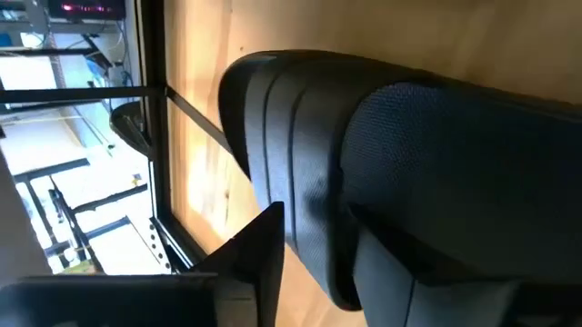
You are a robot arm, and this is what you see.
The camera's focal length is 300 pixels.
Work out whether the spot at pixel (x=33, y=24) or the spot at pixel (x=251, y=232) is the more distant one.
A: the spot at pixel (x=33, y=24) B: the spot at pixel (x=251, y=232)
A
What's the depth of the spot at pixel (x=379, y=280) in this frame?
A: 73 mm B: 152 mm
A
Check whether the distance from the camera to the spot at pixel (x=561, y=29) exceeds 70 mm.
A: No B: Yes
B
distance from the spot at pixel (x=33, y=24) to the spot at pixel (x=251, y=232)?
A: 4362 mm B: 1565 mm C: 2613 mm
C
